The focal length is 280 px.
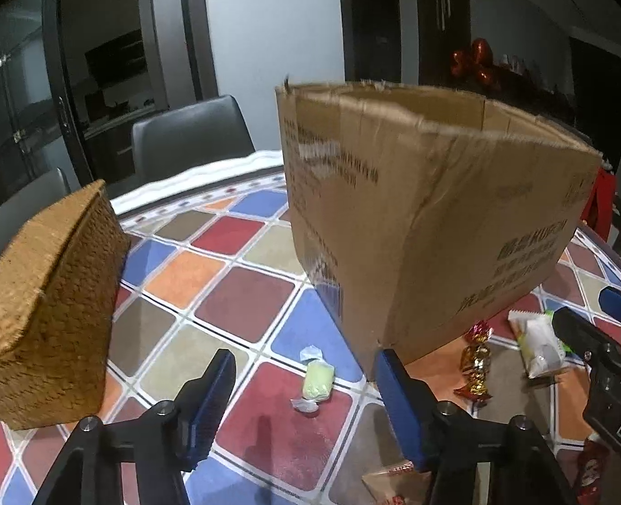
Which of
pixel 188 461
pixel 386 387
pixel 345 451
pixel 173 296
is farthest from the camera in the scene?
pixel 173 296

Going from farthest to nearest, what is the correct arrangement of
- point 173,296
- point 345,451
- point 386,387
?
point 173,296
point 345,451
point 386,387

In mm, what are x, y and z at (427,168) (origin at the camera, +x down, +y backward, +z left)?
(-25, -74, -34)

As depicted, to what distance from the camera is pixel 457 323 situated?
154 millimetres

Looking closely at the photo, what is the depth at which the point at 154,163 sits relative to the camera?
0.751 m

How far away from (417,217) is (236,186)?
1.210 feet

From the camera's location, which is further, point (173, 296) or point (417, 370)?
point (173, 296)

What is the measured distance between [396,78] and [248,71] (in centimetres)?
197.3

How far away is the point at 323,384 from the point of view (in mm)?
155

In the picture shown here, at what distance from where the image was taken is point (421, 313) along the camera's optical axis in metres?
0.121

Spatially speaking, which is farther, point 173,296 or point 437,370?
point 173,296

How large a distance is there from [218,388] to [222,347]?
10.8cm

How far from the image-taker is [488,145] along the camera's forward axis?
2.87 inches

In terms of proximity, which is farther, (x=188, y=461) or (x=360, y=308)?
(x=360, y=308)

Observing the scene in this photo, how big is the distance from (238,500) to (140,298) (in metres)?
0.204

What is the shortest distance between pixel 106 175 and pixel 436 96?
3539 millimetres

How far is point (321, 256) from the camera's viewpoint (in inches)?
7.24

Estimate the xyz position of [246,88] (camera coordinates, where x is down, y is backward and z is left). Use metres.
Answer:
(-0.729, -1.057, 0.274)

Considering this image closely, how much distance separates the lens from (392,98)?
0.656ft

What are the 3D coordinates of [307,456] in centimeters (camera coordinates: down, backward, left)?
(11.4, -12.6, 0.1)

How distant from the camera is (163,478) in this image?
4.2cm

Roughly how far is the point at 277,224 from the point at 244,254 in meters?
0.060

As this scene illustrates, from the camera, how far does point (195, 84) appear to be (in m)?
1.003
